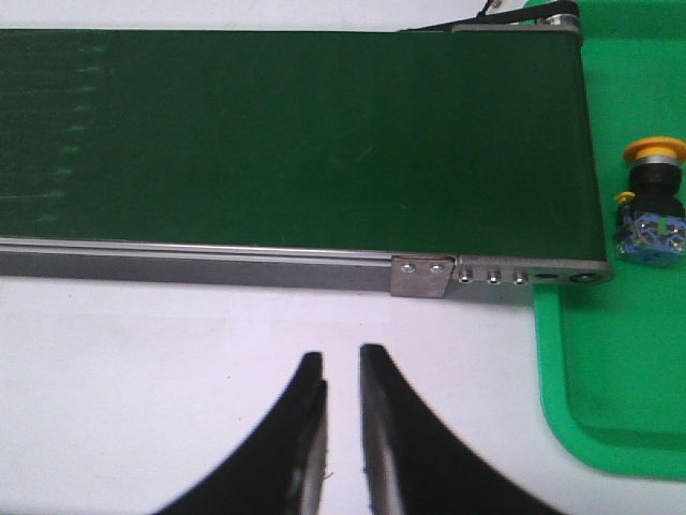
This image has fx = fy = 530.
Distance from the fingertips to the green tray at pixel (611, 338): two hundred sixty-two millimetres.
